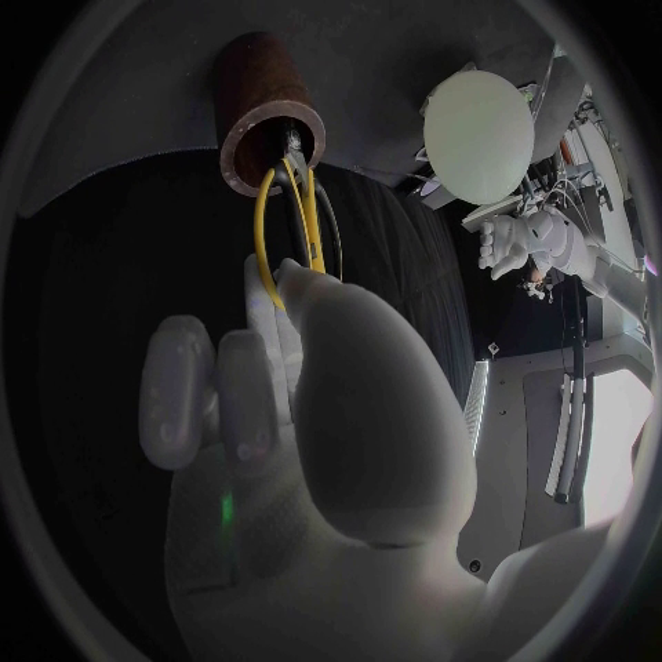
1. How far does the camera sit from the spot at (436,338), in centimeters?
Close to 123.3 cm.
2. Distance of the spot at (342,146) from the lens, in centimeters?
Around 26.3 cm.
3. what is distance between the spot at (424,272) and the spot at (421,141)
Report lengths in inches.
Around 41.8 in.
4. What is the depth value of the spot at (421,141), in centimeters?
It's about 27.6 cm away.
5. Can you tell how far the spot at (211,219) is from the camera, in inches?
The spot at (211,219) sits about 16.6 in away.
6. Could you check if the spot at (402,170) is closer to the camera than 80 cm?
yes
